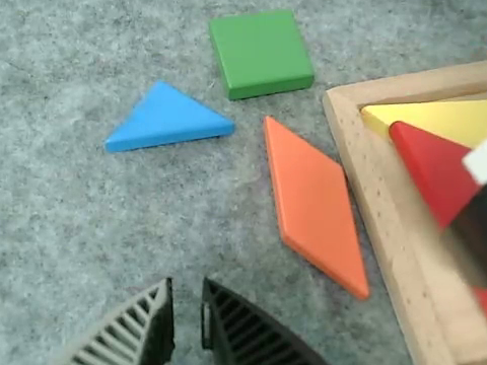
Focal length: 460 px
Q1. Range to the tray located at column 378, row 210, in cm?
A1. It's roughly 15.4 cm from the lens.

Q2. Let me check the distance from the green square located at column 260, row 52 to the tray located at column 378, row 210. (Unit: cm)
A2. Around 7.4 cm.

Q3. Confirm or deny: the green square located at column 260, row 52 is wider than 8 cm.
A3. nope

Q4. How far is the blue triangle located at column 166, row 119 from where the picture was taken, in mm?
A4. The blue triangle located at column 166, row 119 sits about 164 mm away.

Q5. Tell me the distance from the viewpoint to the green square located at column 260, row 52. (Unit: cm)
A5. It's roughly 17.5 cm from the lens.

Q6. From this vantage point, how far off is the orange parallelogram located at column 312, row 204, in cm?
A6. Close to 15.4 cm.

